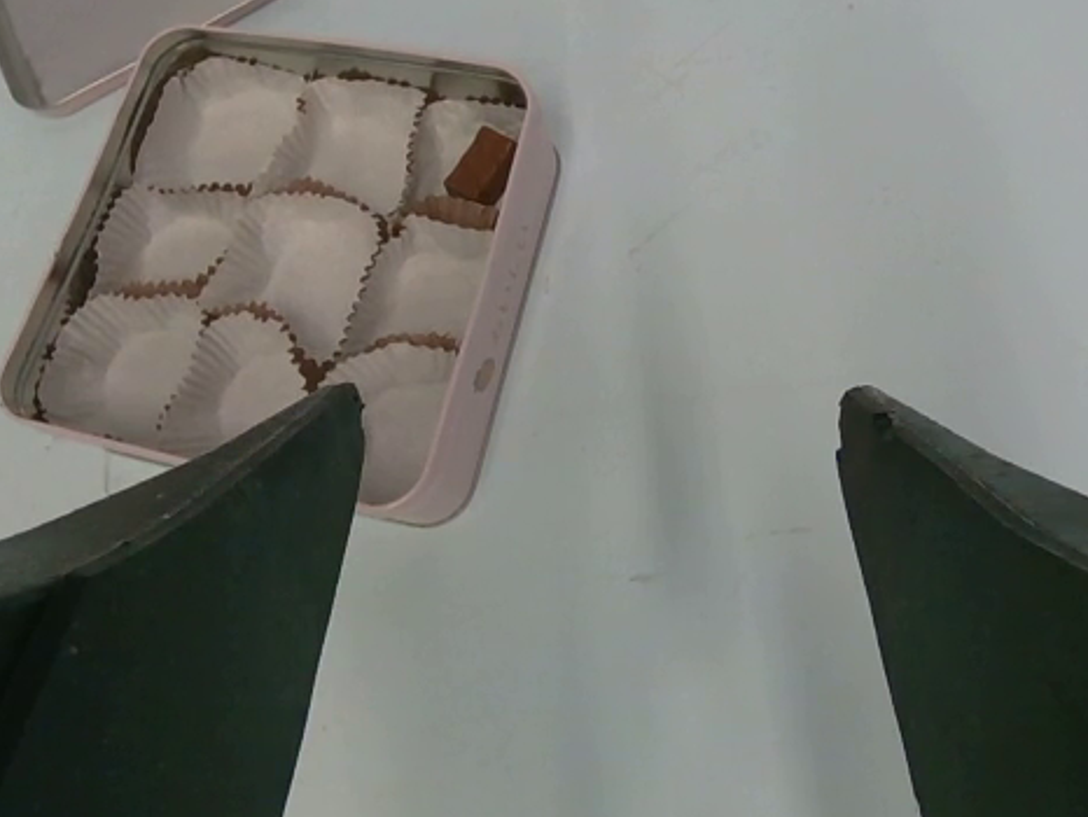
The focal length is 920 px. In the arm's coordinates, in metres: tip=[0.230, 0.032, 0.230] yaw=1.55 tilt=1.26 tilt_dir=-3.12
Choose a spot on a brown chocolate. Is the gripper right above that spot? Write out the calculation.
Brown chocolate: at (482, 176)
Where the gripper would land: (685, 547)
Offset right in the image ≈ -0.078 m
Offset up in the image ≈ 0.149 m
Image right, in the arm's axes = (cos(yaw), sin(yaw)) = (cos(1.55), sin(1.55)) = (0.021, 1.000)
Image up, in the arm's axes = (-sin(yaw), cos(yaw)) = (-1.000, 0.021)
Move = offset right × image right + offset up × image up = -0.078 × (0.021, 1.000) + 0.149 × (-1.000, 0.021) = (-0.151, -0.075) m
New position = tip + move = (0.230, 0.032) + (-0.151, -0.075) = (0.079, -0.043) m
Distance to move = √((-0.151)² + (-0.075)²) = 0.169 m
Lined up (within 0.02 m)? 0.169 ≥ 0.02, so no
